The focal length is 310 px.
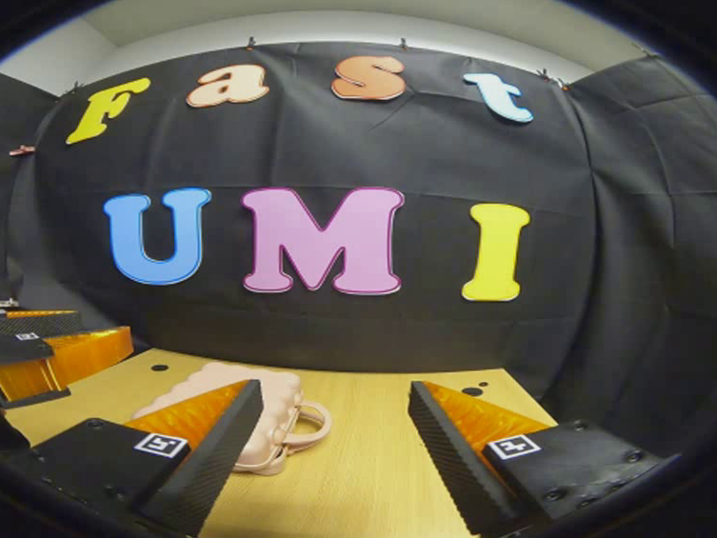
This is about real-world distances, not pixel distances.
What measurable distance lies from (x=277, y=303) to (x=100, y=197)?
613 millimetres

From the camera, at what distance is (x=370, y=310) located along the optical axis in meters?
0.700

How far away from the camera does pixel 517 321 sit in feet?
2.418

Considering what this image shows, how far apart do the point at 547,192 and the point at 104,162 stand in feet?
4.092

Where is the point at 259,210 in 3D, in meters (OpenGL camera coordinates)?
(-0.221, 0.150, -0.640)

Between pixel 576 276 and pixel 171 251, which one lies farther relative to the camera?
pixel 576 276

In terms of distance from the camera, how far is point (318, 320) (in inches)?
27.51

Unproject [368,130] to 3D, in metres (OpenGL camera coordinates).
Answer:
(0.029, 0.368, -0.642)

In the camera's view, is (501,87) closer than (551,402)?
Yes

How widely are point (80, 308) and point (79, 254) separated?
0.598ft

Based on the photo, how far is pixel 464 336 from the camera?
0.735 meters

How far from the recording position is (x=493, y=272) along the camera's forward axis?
0.706 meters

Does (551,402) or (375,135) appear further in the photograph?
(551,402)

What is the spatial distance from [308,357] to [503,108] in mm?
942

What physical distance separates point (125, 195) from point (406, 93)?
2.590 feet

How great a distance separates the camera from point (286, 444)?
0.403 metres

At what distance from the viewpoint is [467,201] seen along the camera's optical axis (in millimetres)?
675

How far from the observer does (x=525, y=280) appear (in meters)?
0.717

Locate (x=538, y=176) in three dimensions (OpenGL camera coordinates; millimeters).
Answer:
(497, 284, -681)

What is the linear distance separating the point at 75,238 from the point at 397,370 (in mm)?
1010

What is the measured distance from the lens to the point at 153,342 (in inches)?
27.10
